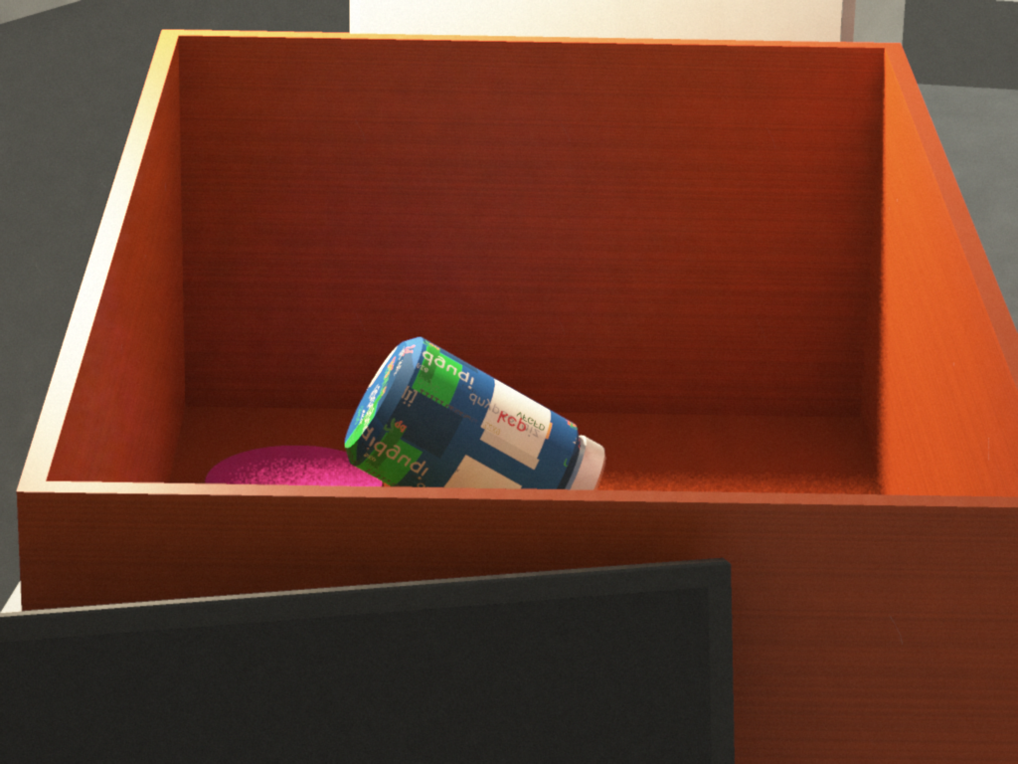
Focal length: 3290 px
Prompt: How far is the jar @ <463, 430> to the point at <901, 339>?
A. 9 centimeters
B. 14 centimeters
C. 40 centimeters
D. 24 centimeters
Response: D

Prompt: The point at <990, 79> vs the jar @ <463, 430>: is the first one farther from the camera?
A. No
B. Yes
Response: B

Prompt: How far into the scene is the point at <901, 339>, counting from the camera?
A. 169 centimeters
B. 588 centimeters
C. 315 centimeters
Response: A

